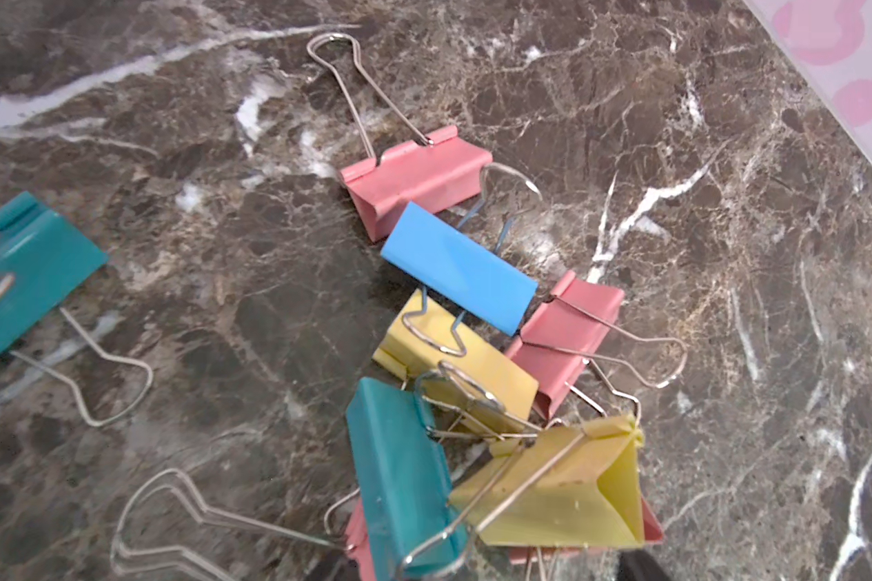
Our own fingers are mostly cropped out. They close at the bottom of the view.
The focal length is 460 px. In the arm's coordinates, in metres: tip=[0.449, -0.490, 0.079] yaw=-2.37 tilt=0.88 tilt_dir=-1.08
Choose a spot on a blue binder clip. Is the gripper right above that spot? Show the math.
Blue binder clip: at (36, 251)
Going straight down, the gripper lands at: (451, 558)
Error right in the picture ≈ -0.111 m
Error up in the picture ≈ 0.070 m
Picture right, in the arm's axes = (cos(yaw), sin(yaw)) = (cos(-2.37), sin(-2.37)) = (-0.717, -0.697)
Picture up, in the arm's axes = (-sin(yaw), cos(yaw)) = (0.697, -0.717)
Move = error right · picture right + error up · picture up = -0.111 · (-0.717, -0.697) + 0.070 · (0.697, -0.717) = (0.128, 0.027) m
Goal = tip + move = (0.449, -0.490) + (0.128, 0.027) = (0.577, -0.463) m
Length of the move = √(0.128² + 0.027²) = 0.131 m
Lined up (within 0.02 m)? 0.131 ≥ 0.02, so no
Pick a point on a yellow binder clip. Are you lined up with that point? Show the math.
Yellow binder clip: at (427, 329)
Going straight down, the gripper lands at: (451, 558)
Error right in the picture ≈ -0.008 m
Error up in the picture ≈ 0.061 m
Picture right, in the arm's axes = (cos(yaw), sin(yaw)) = (cos(-2.37), sin(-2.37)) = (-0.717, -0.697)
Picture up, in the arm's axes = (-sin(yaw), cos(yaw)) = (0.697, -0.717)
Move = error right · picture right + error up · picture up = -0.008 · (-0.717, -0.697) + 0.061 · (0.697, -0.717) = (0.048, -0.038) m
Goal = tip + move = (0.449, -0.490) + (0.048, -0.038) = (0.497, -0.528) m
Length of the move = √(0.048² + (-0.038)²) = 0.061 m
Lined up (within 0.02 m)? 0.061 ≥ 0.02, so no
